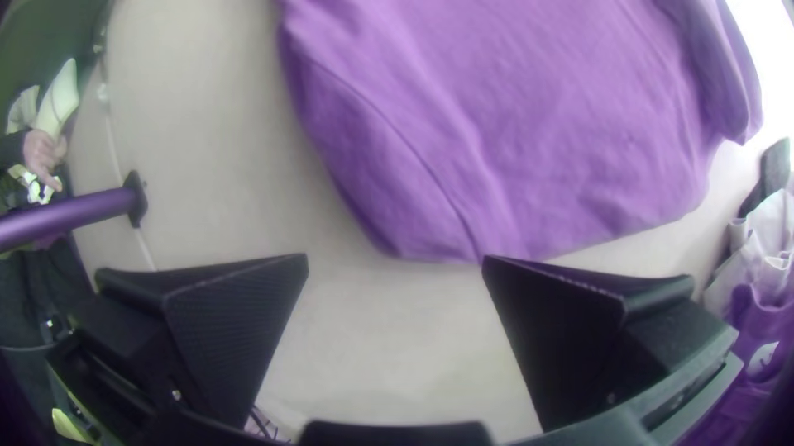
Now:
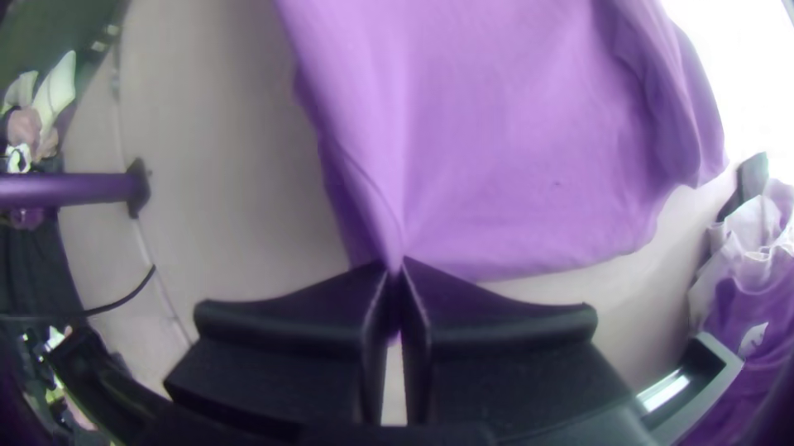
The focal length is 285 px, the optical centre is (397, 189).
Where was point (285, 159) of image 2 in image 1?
[265, 167]
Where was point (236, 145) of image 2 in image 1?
[218, 154]
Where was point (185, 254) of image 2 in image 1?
[185, 263]
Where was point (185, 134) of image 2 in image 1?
[171, 144]
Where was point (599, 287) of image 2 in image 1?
hidden
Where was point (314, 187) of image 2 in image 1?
[296, 195]
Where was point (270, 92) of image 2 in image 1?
[244, 95]
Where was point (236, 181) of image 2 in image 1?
[222, 190]
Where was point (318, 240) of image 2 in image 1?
[305, 249]
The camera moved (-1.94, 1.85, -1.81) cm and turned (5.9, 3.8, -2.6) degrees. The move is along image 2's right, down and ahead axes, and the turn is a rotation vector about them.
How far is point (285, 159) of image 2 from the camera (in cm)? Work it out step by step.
Same point in image 1: (265, 167)
Lens distortion: too large to triangulate
Depth ≈ 18.0 cm
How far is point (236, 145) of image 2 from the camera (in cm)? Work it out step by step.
Same point in image 1: (218, 154)
Lens distortion: too large to triangulate
Depth ≈ 18.4 cm
